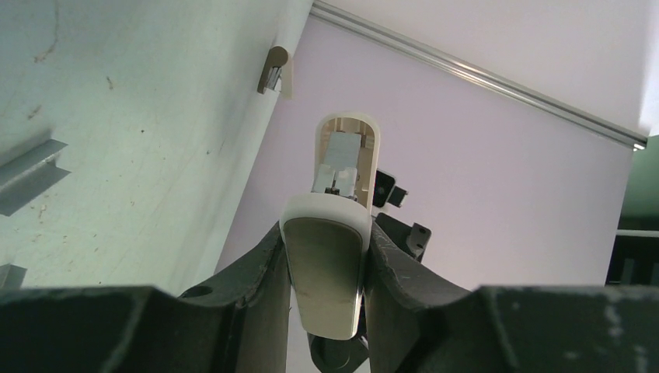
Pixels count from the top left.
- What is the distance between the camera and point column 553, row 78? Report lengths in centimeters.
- About 77.4 cm
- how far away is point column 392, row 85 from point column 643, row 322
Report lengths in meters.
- About 0.817 m
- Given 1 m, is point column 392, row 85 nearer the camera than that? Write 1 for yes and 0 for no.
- 1
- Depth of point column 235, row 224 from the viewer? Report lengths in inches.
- About 28.0 in
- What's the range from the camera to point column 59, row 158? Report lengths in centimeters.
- About 12.2 cm
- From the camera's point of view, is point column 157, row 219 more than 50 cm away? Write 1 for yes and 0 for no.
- 0
